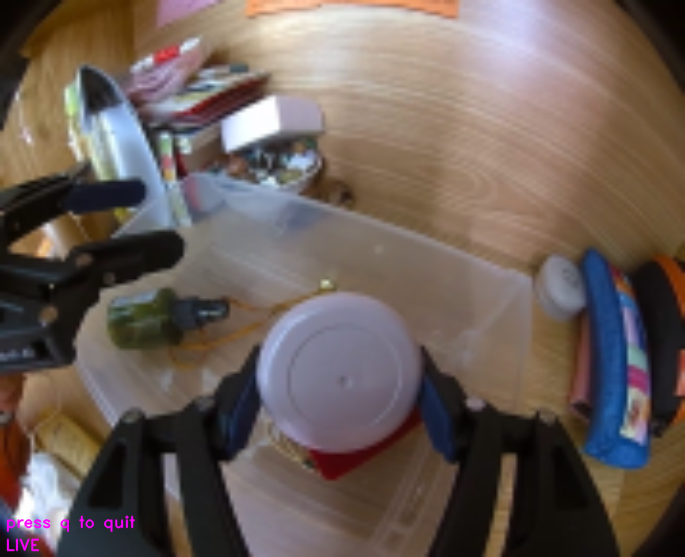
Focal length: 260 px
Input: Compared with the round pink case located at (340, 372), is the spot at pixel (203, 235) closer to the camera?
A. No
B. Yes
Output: A.
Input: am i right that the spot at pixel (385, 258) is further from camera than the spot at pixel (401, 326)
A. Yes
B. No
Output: A.
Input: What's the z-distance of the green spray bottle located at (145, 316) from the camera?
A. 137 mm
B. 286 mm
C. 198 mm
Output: A.
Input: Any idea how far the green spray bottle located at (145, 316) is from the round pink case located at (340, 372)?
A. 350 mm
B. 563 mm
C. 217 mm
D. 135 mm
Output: D.
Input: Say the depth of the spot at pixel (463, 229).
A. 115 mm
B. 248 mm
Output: B.
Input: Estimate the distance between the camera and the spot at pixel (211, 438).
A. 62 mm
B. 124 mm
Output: A.
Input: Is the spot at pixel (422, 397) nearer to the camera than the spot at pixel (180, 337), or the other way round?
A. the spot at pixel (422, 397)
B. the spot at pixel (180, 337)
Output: A.
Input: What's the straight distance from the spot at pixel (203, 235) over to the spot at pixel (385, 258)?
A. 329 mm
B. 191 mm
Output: B.
